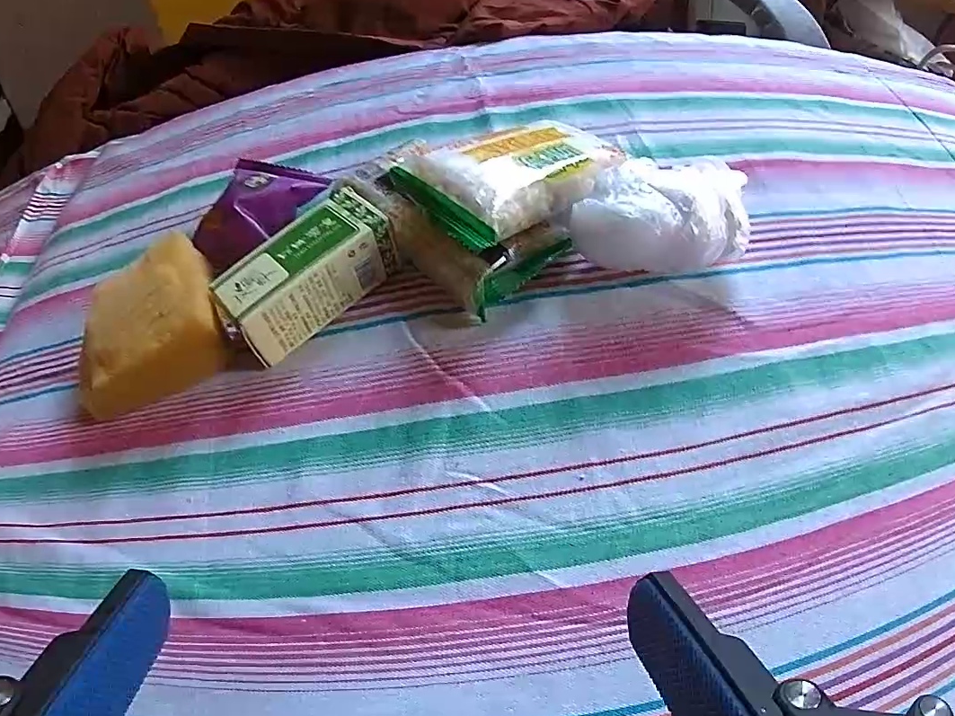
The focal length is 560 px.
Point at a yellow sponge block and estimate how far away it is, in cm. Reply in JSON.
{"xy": [149, 322], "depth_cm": 20.2}
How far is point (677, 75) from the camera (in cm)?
26.4
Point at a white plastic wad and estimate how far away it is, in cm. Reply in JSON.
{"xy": [661, 215], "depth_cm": 17.1}
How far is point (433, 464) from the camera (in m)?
0.182
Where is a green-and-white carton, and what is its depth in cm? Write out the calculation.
Pixel: (306, 275)
Endpoints: (230, 337), (382, 211)
Apparent span = √((382 - 230)² + (337 - 211)²) = 197 px
True span ≈ 7.6 cm
Depth = focal length × true span / apparent span = 560 × 7.6 / 197 = 21.6 cm
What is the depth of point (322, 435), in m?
0.197
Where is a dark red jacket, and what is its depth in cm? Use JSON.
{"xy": [329, 17], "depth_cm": 38.6}
